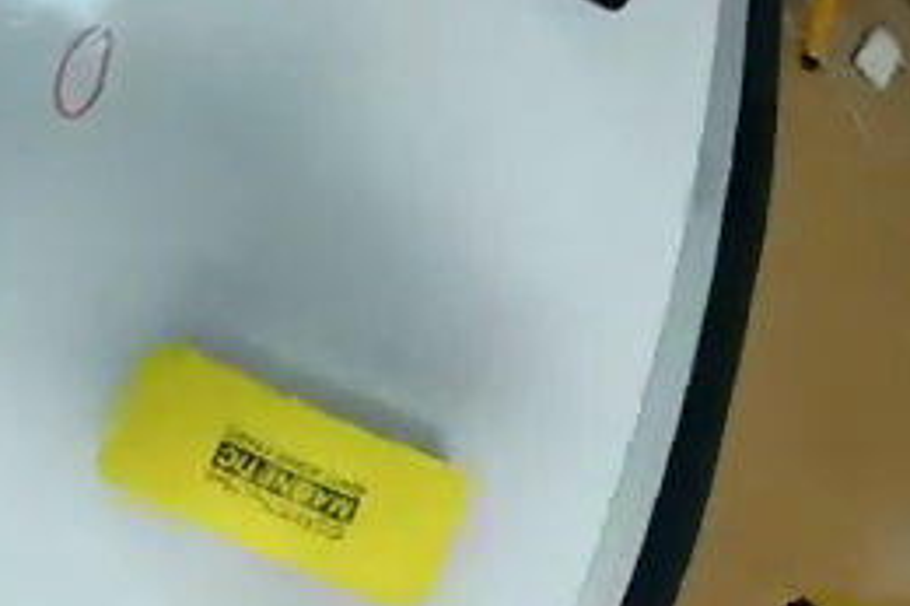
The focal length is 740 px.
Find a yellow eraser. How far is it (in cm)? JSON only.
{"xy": [208, 446], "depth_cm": 21.1}
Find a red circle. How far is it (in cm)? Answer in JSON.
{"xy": [92, 43], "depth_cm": 27.8}
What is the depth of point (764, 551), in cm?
109.7
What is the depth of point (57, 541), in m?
0.218
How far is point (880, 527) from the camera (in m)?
1.145
